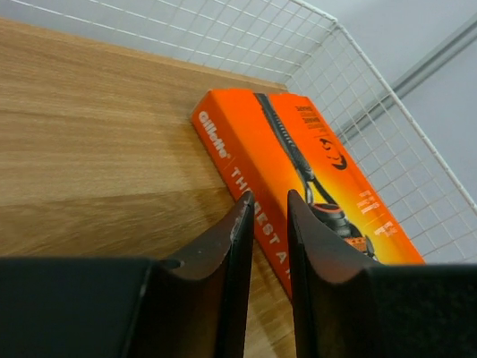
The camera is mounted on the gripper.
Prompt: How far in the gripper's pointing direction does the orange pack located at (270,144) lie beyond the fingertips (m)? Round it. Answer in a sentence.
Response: Along where the gripper points, the separation between its tips and the orange pack located at (270,144) is 0.05 meters.

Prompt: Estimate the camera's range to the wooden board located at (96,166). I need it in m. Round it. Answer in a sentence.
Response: The wooden board located at (96,166) sits 0.14 meters from the camera.

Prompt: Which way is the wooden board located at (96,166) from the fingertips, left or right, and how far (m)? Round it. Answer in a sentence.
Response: The lateral offset of the wooden board located at (96,166) from the gripper fingertips is 0.07 meters left.

